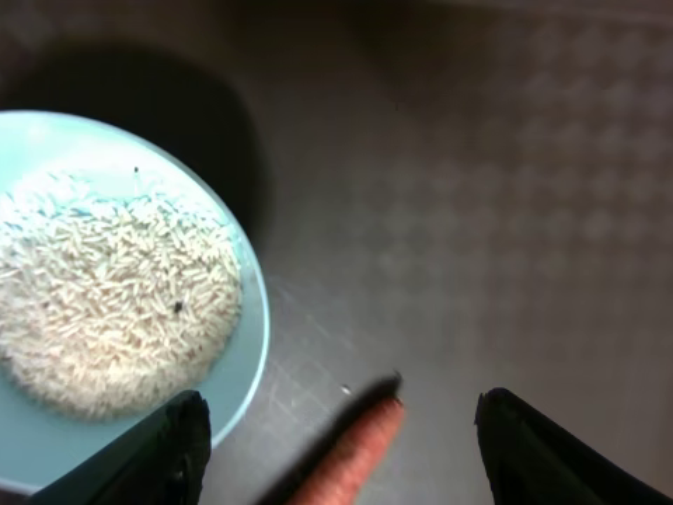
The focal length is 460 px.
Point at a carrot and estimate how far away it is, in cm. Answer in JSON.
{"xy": [359, 439], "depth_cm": 19.4}
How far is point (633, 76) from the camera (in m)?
0.182
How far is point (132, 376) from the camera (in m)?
0.167
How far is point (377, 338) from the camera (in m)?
0.199
